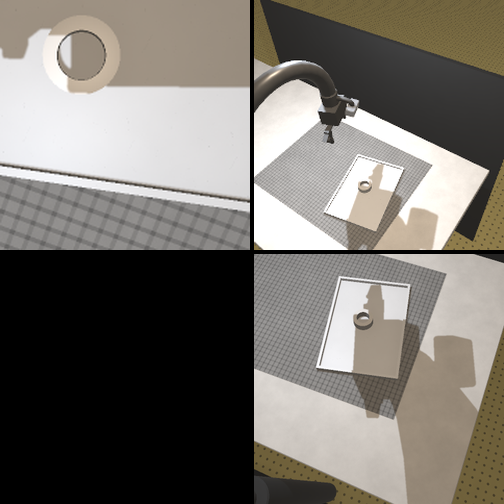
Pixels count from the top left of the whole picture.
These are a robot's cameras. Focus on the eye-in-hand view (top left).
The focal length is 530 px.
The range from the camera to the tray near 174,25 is 0.369 meters.
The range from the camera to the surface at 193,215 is 0.387 meters.
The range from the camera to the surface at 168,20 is 0.369 meters.
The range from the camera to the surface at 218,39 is 0.373 meters.
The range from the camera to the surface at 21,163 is 0.370 meters.
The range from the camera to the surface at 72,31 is 0.345 meters.
